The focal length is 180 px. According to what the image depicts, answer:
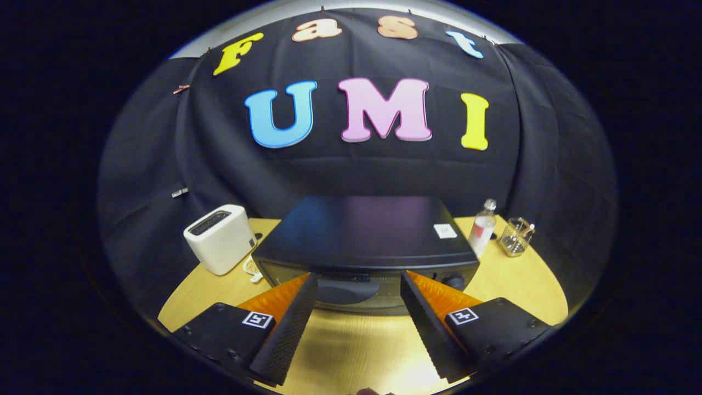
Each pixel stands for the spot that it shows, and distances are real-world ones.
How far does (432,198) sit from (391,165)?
1.165 ft

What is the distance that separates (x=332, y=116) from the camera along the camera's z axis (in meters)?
0.610

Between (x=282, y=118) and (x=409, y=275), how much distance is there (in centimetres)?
73.8

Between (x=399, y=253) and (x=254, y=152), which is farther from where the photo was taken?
(x=254, y=152)

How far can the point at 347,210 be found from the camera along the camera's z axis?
34.0 cm

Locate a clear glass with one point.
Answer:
[515,237]

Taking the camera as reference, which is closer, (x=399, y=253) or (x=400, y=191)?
(x=399, y=253)

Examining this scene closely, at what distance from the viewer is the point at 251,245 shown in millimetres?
483

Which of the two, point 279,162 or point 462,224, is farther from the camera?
point 279,162

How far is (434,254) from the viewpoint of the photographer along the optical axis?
0.676 ft

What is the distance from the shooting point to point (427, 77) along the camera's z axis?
516 millimetres

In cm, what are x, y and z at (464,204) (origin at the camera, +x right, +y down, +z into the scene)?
(53.9, 0.0, 78.4)

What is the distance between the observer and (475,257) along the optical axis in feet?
0.620

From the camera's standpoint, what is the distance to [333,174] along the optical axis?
2.354 feet

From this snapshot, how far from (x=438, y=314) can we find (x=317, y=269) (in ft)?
0.534

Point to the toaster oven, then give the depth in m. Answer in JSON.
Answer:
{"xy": [364, 244], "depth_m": 0.241}

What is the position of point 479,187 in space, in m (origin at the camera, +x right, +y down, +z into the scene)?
(0.611, -0.100, 0.742)

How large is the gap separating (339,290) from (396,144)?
2.104ft

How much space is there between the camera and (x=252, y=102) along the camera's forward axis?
546mm
